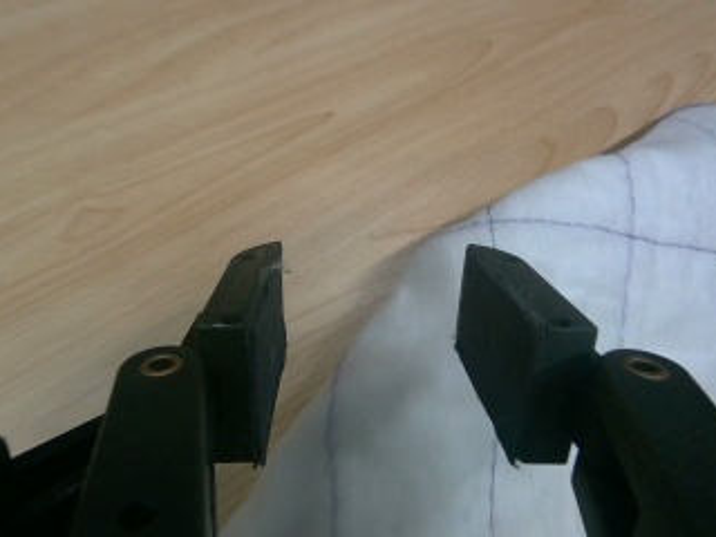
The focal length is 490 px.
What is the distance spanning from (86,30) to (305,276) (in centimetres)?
15.4

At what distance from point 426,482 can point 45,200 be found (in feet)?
0.504

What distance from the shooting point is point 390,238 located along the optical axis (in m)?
0.176

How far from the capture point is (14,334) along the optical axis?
13.7 cm

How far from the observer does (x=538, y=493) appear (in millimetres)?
140

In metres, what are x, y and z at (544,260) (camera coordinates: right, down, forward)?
(0.066, -0.003, 0.176)

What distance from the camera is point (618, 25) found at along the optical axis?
268 millimetres

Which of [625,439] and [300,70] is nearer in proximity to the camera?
[625,439]

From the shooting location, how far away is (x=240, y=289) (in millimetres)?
85

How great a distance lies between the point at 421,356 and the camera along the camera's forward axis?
0.154 meters

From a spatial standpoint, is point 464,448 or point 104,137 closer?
point 464,448

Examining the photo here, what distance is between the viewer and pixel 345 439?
138 mm

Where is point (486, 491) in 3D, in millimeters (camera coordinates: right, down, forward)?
(36, 63, 138)

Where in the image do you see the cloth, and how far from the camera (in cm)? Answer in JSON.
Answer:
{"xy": [638, 291], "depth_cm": 18.0}

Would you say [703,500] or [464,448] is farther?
[464,448]

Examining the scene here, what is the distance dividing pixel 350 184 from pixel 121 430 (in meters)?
0.139

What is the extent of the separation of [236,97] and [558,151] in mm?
138

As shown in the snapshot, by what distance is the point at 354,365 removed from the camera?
15.0 cm
